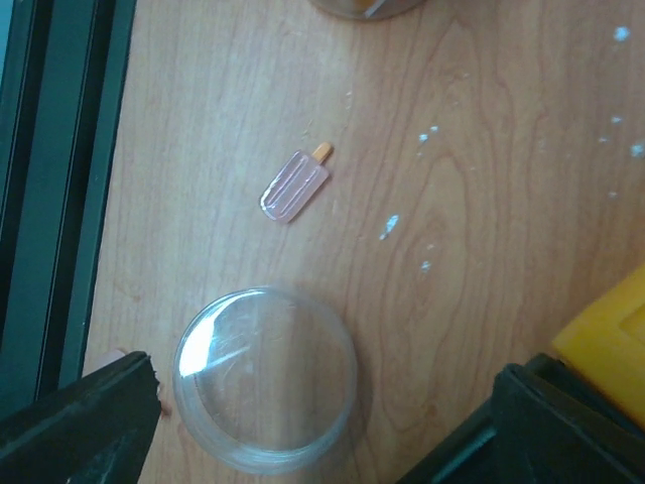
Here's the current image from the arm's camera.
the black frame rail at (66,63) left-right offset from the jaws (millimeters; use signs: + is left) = 114
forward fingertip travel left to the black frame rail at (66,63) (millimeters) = 112
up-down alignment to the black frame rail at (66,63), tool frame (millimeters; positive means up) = 68
